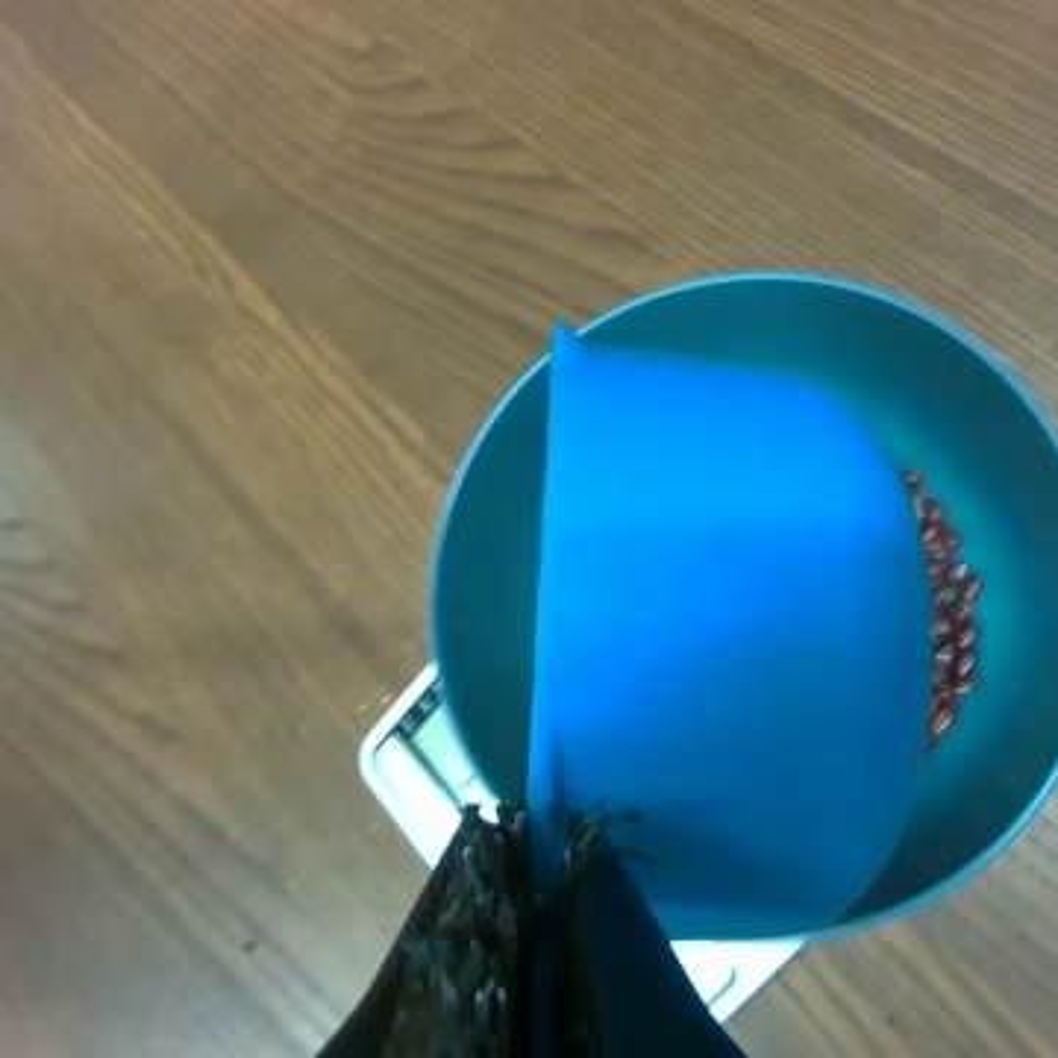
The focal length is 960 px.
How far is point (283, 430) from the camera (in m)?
0.421
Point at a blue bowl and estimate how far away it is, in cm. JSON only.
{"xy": [953, 412], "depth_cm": 25.8}
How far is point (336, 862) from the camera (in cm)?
36.8
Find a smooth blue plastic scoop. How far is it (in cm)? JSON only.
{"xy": [730, 695], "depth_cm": 10.0}
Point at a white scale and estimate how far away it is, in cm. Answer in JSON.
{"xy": [424, 780], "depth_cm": 34.7}
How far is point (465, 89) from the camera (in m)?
0.432
